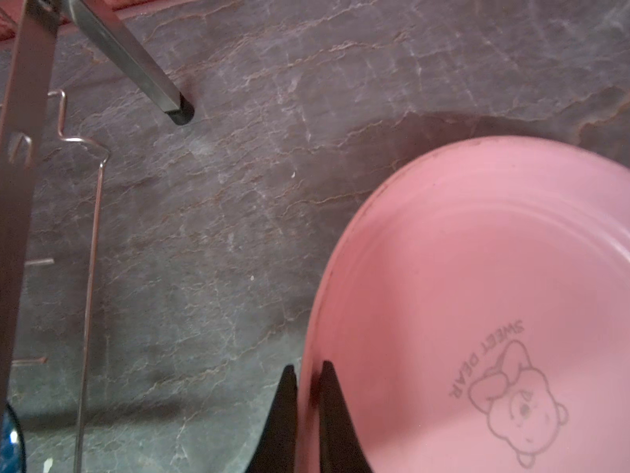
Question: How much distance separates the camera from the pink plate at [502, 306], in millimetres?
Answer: About 117 mm

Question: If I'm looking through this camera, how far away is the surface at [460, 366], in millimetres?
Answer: About 109 mm

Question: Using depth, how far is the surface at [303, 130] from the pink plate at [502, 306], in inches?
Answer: About 5.3 in

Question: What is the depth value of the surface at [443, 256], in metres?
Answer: About 0.120 m

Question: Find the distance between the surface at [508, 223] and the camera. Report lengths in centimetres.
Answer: About 12.5 cm

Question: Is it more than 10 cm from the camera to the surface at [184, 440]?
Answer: Yes

